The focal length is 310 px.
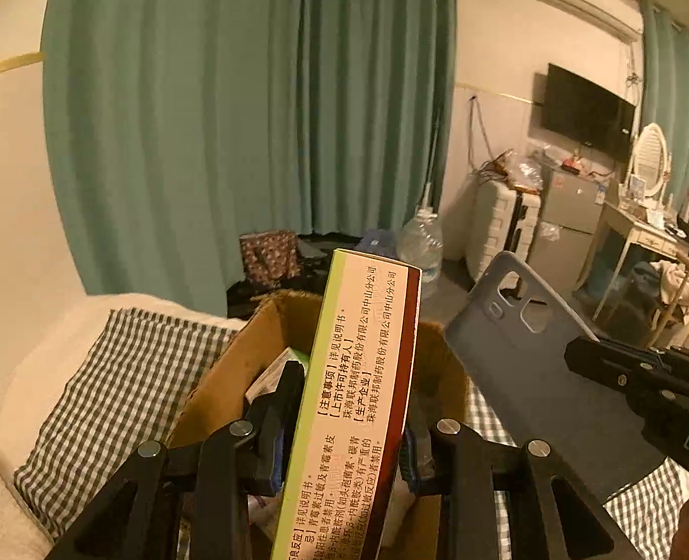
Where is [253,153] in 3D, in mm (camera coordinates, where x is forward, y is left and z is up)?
(1377, 439, 619)

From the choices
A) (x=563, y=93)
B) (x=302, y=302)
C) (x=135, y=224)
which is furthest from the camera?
(x=563, y=93)

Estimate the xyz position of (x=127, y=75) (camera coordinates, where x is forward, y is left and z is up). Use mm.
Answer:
(514, 553, 536)

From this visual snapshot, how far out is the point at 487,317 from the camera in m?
0.183

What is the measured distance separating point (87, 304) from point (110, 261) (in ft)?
0.770

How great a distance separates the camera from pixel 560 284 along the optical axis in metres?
1.506

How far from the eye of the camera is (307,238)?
2145mm

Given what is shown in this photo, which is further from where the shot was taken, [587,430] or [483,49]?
[483,49]

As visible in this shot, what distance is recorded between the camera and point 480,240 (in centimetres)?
156.5

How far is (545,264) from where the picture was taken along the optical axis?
4.787 ft

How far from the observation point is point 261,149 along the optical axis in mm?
1427

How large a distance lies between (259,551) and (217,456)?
0.274 meters

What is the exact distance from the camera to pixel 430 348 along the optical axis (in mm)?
319

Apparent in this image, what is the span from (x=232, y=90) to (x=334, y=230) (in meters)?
1.259

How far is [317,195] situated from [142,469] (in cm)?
202.6

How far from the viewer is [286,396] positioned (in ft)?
0.297

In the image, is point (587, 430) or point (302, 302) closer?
point (587, 430)

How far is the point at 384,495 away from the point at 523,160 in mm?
1788

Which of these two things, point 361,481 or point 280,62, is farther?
point 280,62

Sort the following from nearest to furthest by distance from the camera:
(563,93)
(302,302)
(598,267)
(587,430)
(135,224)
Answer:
(587,430)
(302,302)
(135,224)
(563,93)
(598,267)

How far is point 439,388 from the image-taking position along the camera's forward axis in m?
0.333

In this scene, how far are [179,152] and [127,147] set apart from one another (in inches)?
8.56

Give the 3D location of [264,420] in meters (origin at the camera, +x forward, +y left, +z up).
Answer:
(0.081, 0.023, -0.040)
